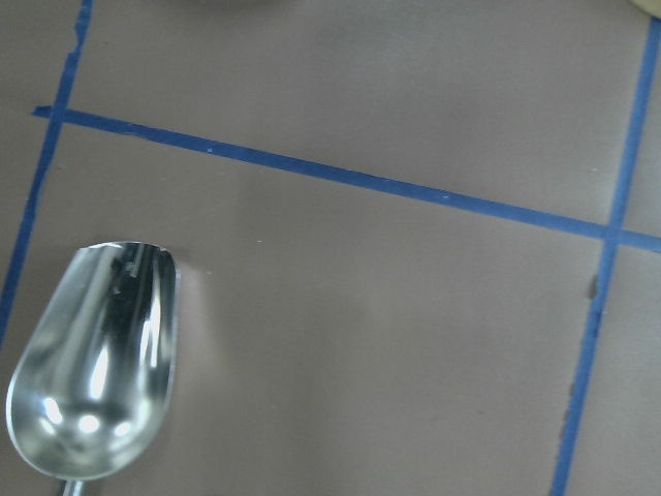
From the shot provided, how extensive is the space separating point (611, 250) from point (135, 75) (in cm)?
35.9

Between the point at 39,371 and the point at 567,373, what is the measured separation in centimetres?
34.3

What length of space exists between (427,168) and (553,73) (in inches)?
4.45

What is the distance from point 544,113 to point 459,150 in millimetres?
66

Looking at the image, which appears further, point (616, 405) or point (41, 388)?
point (616, 405)

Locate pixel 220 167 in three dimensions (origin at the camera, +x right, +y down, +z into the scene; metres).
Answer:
(-0.079, -0.056, 0.340)

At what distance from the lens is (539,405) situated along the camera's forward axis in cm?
32.8

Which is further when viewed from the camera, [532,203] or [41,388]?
[532,203]

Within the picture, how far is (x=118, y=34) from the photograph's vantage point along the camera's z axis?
1.133ft

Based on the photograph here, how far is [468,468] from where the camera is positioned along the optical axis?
32.7 centimetres

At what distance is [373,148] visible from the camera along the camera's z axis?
1.110ft

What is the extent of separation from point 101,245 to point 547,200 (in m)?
0.31

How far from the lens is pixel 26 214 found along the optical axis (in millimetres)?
341

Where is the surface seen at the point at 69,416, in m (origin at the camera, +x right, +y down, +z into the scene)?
(-0.157, 0.102, 0.286)

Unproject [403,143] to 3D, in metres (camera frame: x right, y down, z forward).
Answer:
(0.051, -0.073, 0.338)

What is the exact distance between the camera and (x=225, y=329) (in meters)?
0.33

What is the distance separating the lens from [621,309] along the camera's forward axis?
1.086 ft

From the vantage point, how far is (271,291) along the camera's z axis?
13.19 inches

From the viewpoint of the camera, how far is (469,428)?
12.93 inches

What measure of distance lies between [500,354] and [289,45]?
26.4 cm
